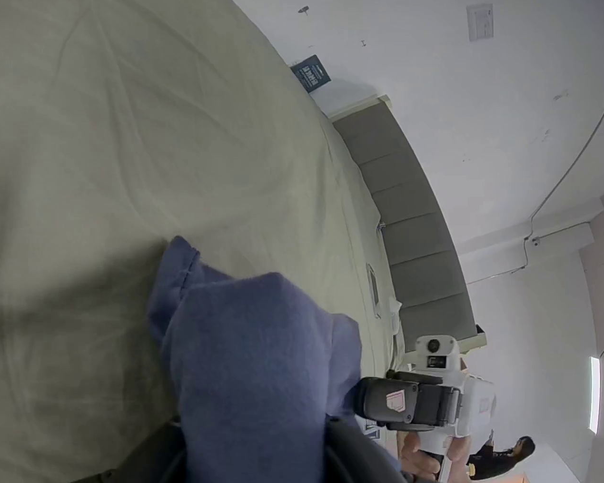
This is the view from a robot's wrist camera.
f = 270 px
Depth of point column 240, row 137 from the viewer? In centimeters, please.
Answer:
24.8cm
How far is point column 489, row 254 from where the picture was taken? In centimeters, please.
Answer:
397.2cm
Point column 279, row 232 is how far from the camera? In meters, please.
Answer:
0.259m
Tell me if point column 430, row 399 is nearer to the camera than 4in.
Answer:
no
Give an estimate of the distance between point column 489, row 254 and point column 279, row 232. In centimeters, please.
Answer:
491.9cm
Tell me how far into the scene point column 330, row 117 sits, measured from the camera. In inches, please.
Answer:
53.2in
